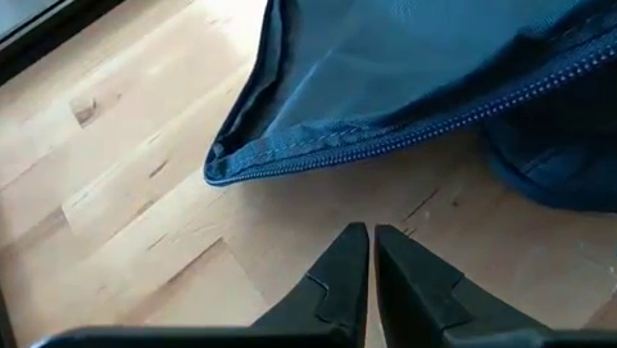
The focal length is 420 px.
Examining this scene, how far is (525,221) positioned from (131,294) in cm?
18.3

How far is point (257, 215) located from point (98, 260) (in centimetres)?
8.8

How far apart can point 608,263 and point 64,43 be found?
1.222 ft

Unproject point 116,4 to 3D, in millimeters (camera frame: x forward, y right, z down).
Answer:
(330, -150, -133)

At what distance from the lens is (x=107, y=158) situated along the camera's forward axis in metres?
0.253

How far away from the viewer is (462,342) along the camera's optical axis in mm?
53

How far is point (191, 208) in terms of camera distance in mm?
219

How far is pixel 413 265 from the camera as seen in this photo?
0.078m

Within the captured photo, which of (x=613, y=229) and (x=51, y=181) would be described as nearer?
(x=613, y=229)

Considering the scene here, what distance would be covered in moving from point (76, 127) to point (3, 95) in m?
0.087

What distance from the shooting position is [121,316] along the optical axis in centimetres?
20.1

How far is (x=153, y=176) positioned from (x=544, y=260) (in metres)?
0.199

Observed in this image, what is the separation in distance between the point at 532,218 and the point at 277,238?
0.369 ft

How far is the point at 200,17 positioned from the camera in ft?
0.972

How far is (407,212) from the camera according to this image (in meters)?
0.185

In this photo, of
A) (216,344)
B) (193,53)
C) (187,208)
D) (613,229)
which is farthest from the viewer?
(193,53)

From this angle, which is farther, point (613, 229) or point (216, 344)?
point (613, 229)

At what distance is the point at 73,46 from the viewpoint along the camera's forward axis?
320 mm

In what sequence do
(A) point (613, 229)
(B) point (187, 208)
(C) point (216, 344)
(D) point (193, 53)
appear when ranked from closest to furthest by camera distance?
(C) point (216, 344) → (A) point (613, 229) → (B) point (187, 208) → (D) point (193, 53)

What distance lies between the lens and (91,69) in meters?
0.300

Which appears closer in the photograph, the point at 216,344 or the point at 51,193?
the point at 216,344

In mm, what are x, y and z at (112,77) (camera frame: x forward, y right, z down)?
(290, -134, -66)

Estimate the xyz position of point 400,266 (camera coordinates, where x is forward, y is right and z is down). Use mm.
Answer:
(78, 17, 17)
